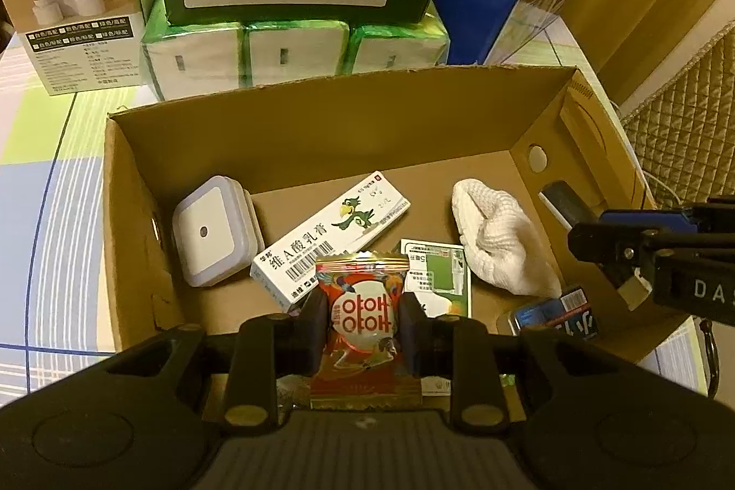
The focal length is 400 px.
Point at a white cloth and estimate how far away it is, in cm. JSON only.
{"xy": [501, 232], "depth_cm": 26.9}
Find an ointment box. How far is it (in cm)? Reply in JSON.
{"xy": [333, 232], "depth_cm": 28.0}
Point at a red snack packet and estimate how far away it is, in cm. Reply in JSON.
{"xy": [363, 335], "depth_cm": 14.2}
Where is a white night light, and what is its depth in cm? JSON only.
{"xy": [209, 232], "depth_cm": 25.6}
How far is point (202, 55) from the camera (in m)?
0.29
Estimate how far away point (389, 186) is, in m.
0.32
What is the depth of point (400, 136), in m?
0.30
